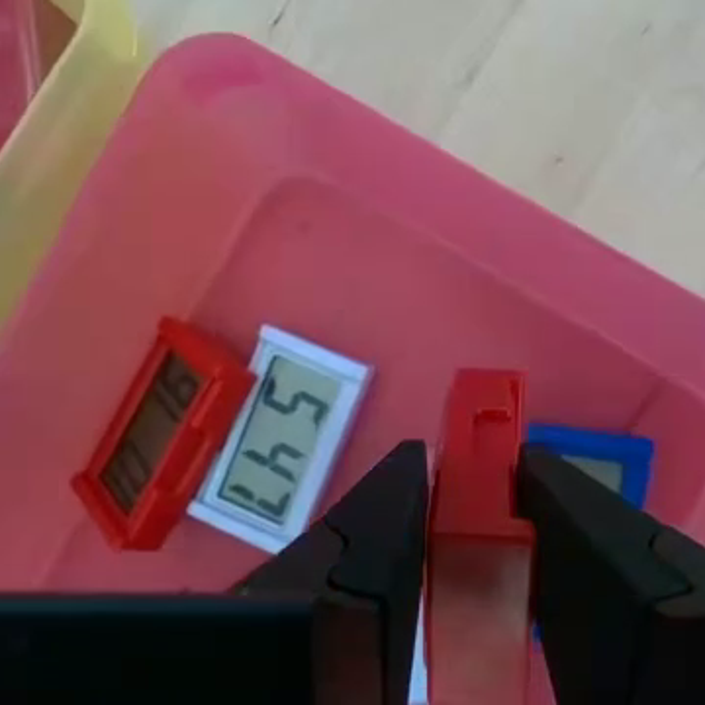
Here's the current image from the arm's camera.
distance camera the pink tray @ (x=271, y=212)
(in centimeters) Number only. 20.3
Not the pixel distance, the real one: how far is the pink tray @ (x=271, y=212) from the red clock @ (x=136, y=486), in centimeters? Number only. 9.5
